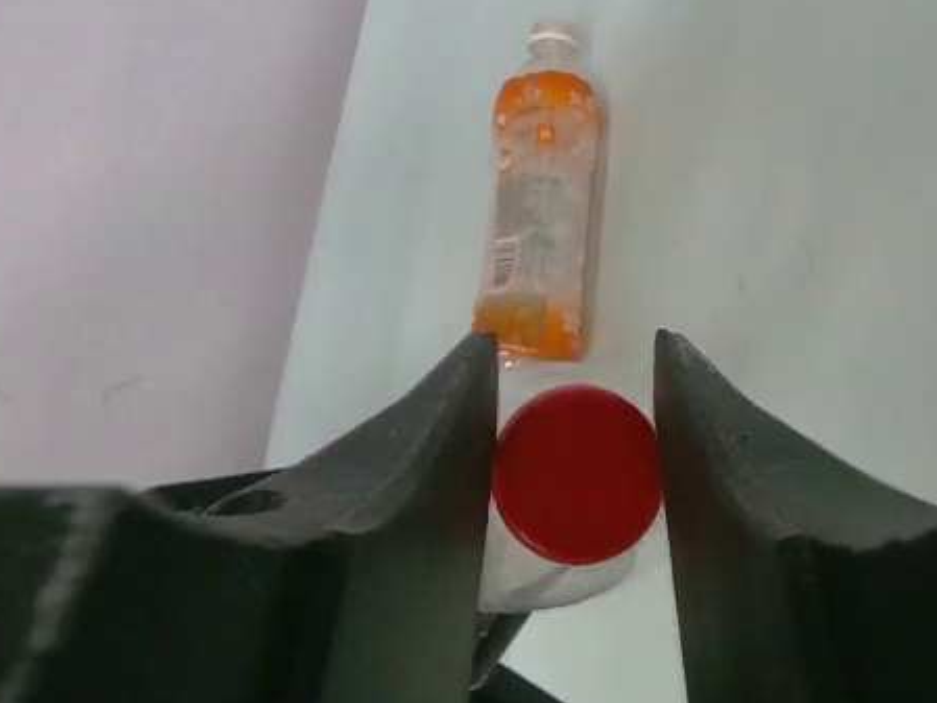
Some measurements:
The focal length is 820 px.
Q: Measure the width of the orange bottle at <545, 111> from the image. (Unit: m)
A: 0.054 metres or so.
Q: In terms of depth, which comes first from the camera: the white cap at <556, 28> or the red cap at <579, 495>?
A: The red cap is closer to the camera.
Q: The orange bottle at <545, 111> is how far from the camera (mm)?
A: Roughly 471 millimetres.
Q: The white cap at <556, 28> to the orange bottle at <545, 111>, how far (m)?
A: approx 0.067 metres
